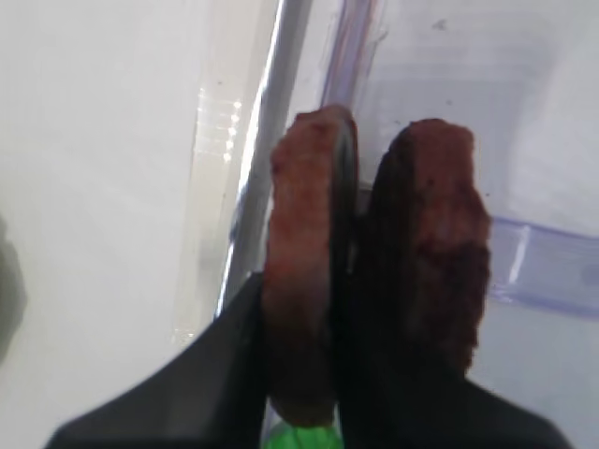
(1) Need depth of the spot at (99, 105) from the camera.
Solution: It's about 17.4 cm away.
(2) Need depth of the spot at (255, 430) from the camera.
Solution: It's about 8.6 cm away.
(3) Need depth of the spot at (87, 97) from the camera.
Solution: It's about 17.4 cm away.
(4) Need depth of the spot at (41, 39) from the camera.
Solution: It's about 17.0 cm away.
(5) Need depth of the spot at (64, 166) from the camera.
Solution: It's about 18.0 cm away.
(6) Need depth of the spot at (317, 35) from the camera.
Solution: It's about 16.9 cm away.
